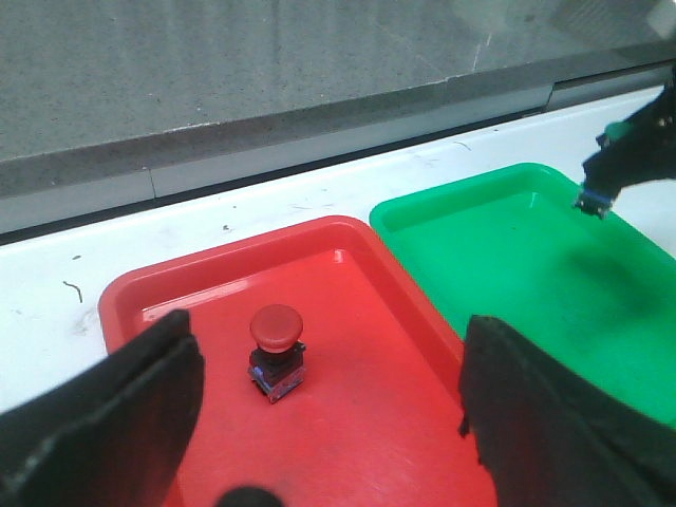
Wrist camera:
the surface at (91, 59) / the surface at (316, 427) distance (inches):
19.9
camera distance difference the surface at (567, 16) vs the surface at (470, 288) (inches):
13.0
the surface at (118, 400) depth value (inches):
3.0
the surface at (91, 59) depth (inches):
24.6
